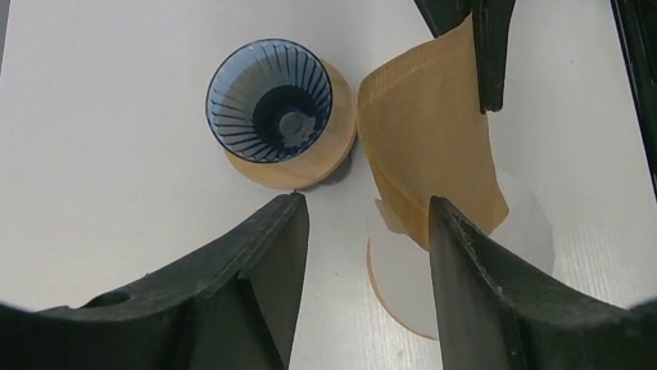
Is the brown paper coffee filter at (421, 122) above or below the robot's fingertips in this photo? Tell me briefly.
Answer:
The brown paper coffee filter at (421, 122) appears above the robot's fingertips in the photo.
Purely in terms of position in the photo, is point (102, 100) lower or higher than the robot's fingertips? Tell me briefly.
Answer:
In the photo, point (102, 100) appears higher than the robot's fingertips.
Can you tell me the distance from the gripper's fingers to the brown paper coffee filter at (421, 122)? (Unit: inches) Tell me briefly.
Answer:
1.3 inches.
